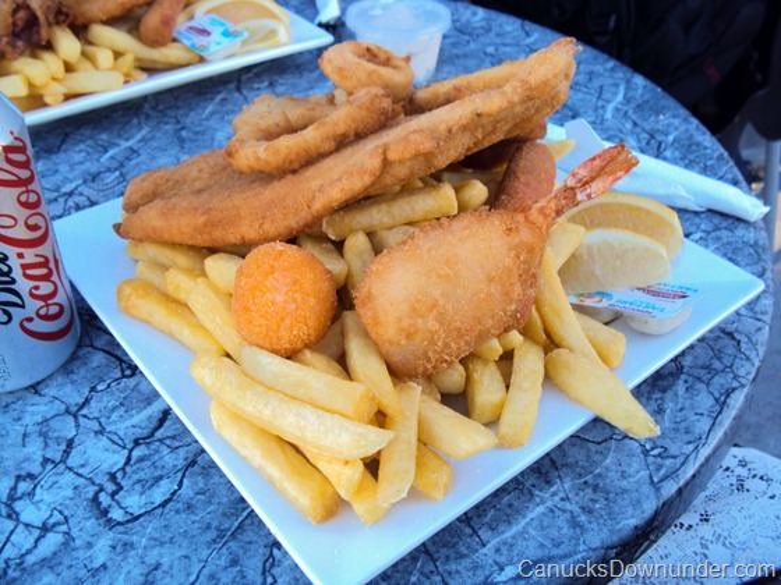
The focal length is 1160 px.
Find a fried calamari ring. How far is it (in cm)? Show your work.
Position in the image: (314, 135)
Edges: (233, 166), (392, 105)
Size in the image = √((392 - 233)² + (166 - 105)²) = 170 px
Physical size ≈ 7.2 cm
Depth = focal length · physical size / size in the image = 1160 · 7.2 / 170 = 49.1 cm
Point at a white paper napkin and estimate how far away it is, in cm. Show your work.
Position in the image: (660, 178)
Edges: (548, 134), (763, 215)
Size in the image = √((763 - 548)² + (215 - 134)²) = 230 px
Physical size ≈ 11.8 cm
Depth = focal length · physical size / size in the image = 1160 · 11.8 / 230 = 59.5 cm
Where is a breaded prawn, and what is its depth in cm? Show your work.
Position in the image: (469, 273)
Edges: (377, 343), (628, 153)
Size in the image = √((628 - 377)² + (343 - 153)²) = 315 px
Physical size ≈ 12.1 cm
Depth = focal length · physical size / size in the image = 1160 · 12.1 / 315 = 44.6 cm
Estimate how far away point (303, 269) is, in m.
0.446
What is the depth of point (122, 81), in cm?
66.8
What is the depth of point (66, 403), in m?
0.473
